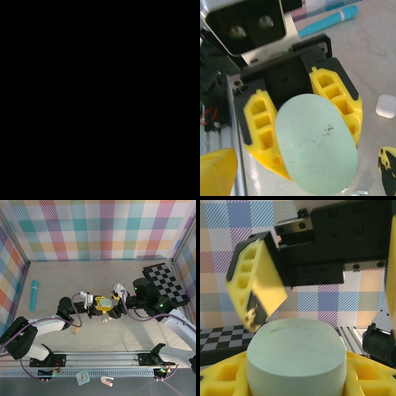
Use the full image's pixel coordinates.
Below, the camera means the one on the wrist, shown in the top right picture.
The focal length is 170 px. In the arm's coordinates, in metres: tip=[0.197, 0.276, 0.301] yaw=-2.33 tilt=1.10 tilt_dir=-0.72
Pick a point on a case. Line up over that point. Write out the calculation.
Case: at (316, 144)
Where the gripper would land: (307, 156)
Gap right in the image ≈ 0.006 m
Gap up in the image ≈ 0.004 m
Image right, in the arm's axes = (cos(yaw), sin(yaw)) = (cos(-2.33), sin(-2.33)) = (-0.688, -0.725)
Image up, in the arm's axes = (-sin(yaw), cos(yaw)) = (0.725, -0.688)
Move = gap right × image right + gap up × image up = 0.006 × (-0.688, -0.725) + 0.004 × (0.725, -0.688) = (-0.001, -0.007) m
Target = tip + move = (0.197, 0.276) + (-0.001, -0.007) = (0.196, 0.269) m
Distance to move = √((-0.001)² + (-0.007)²) = 0.007 m
Lined up already (within 0.02 m)? 0.007 < 0.02, so yes
